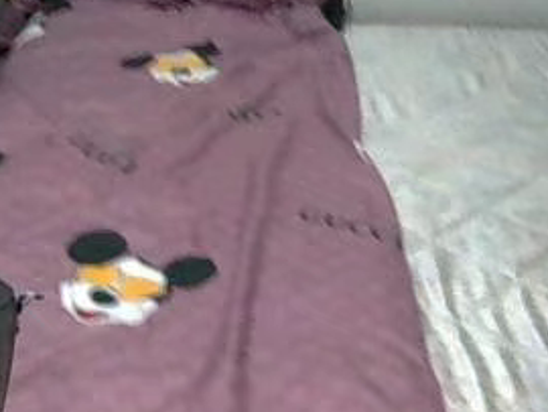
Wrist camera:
Query: Is pixel x=425, y=266 located more distant from the camera compared to pixel x=439, y=169? Write 1 for yes and 0 for no.
Result: 0
Query: Could you estimate how far pixel x=419, y=277 is from the camera? No need to be exact.
Result: 754 mm
Query: Which sits closer to the camera, pixel x=522, y=313 or pixel x=212, y=88, in this frame?
Result: pixel x=522, y=313
Query: How far off is pixel x=281, y=262 from whoever took this picture? No need to be exact.
Result: 711 mm
Query: Could you tell me how far apart pixel x=281, y=262 and pixel x=419, y=277 really are? No need to be exact.
Result: 133 mm
Query: What distance separates pixel x=512, y=279 from the camera? No need to be exact.
Result: 756 mm
Query: Compute the norm of the vector from pixel x=512, y=279 to pixel x=522, y=313. No need to be exact.
Result: 52 mm
